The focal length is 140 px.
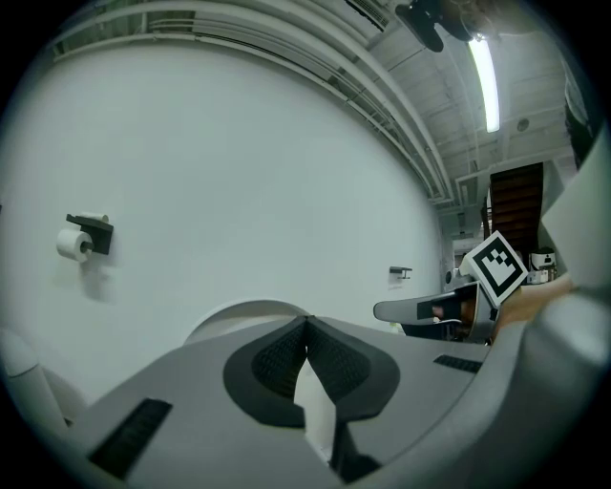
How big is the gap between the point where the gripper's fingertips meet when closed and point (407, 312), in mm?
118

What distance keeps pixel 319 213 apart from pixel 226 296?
551 millimetres

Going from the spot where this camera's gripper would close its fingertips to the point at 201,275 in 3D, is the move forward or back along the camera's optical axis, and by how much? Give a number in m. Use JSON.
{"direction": "forward", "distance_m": 0.314}

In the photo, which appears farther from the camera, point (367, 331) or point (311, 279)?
point (311, 279)

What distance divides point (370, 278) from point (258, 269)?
29.08 inches

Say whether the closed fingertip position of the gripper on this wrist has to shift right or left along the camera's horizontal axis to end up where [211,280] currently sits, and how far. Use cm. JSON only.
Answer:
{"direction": "left", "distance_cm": 32.0}

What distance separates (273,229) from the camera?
0.580 metres

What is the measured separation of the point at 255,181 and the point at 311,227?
323 mm

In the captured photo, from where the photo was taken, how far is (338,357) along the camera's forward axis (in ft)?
0.219

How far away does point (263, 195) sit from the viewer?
57.2 cm

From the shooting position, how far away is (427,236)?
1.878 metres

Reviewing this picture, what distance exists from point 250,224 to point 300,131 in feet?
2.105

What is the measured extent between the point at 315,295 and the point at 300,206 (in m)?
0.420

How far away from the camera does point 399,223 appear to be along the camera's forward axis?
1263 millimetres

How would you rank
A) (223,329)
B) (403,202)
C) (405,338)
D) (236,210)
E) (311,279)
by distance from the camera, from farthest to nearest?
(403,202) > (311,279) > (236,210) > (223,329) > (405,338)

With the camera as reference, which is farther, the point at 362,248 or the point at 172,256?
the point at 362,248

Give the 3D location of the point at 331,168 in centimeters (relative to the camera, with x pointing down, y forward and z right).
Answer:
(-46.4, 81.0, 17.2)

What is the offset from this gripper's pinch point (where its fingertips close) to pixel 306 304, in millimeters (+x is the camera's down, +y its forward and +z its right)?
(213, 515, 8)

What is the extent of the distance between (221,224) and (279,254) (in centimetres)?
24.9

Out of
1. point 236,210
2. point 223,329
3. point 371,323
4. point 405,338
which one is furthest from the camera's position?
point 371,323

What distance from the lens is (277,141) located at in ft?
2.063

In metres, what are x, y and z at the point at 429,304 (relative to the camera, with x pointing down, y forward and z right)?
(0.065, 0.123, 0.139)

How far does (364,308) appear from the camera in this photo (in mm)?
844

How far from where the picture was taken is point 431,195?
2212 mm

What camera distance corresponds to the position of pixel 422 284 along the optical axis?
1.570 meters

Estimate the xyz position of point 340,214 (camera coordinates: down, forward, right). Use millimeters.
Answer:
(-174, 800, 210)

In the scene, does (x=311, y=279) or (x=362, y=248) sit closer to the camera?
(x=311, y=279)
